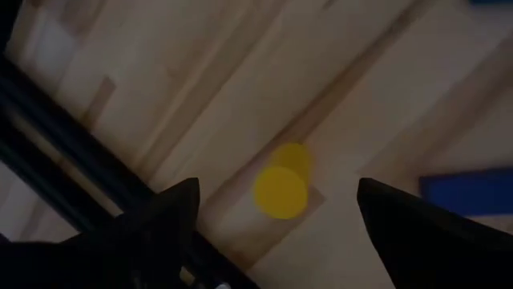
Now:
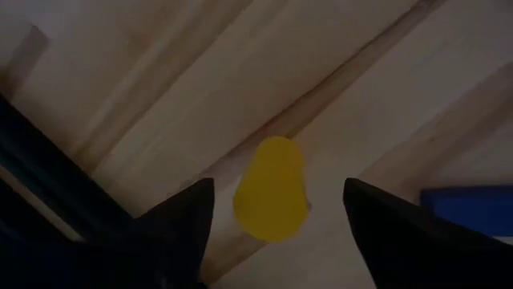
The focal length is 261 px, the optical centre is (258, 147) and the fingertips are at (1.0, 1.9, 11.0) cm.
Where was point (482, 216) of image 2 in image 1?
[474, 198]
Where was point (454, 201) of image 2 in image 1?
[448, 186]
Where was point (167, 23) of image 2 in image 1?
[198, 62]
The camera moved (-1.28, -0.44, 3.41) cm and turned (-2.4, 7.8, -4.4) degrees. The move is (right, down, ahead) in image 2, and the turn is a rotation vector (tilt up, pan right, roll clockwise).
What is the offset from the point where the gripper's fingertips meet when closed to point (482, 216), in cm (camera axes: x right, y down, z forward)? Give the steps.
Same point in image 1: (474, 198)
Lens distortion: small
Without the rotation = (474, 198) rotated by (2.4, -7.8, 4.4) degrees = (415, 196)
Shift in x = 415 - 482 = -67 px
Pixels from centre = 415 - 258 = 157 px
Depth = (focal length × move right - pixels from centre × move ahead) / shift = (261 × (-1.28) - 157 × 3.41) / (-67) = (-334.08 - 535.37) / (-67) = -869.45 / (-67) = 13.0 cm
Right of the camera ≈ 11.3 cm
Down from the camera ≈ 3.5 cm
From the fingertips = (right, down, depth) - fingertips = (11.3, 3.5, 13.0) - (1.0, 1.9, 11.0) = (10.3, 1.6, 2.0) cm
If I closed now, would that point be between the fingertips? no
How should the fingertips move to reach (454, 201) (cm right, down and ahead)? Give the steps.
Same point in image 1: (448, 186)
Lens distortion: small
Without the rotation = (448, 186) rotated by (2.4, -7.8, 4.4) degrees = (395, 184)
Shift in x = 395 - 454 = -59 px
Pixels from centre = 395 - 258 = 137 px
Depth = (focal length × move right - pixels from centre × move ahead) / shift = (261 × (-1.28) - 137 × 3.41) / (-59) = (-334.08 - 467.17) / (-59) = -801.25 / (-59) = 13.6 cm
Right of the camera ≈ 10.4 cm
Down from the camera ≈ 2.9 cm
From the fingertips = (right, down, depth) - fingertips = (10.4, 2.9, 13.6) - (1.0, 1.9, 11.0) = (9.4, 1.0, 2.6) cm
If I closed now, would that point be between the fingertips? no
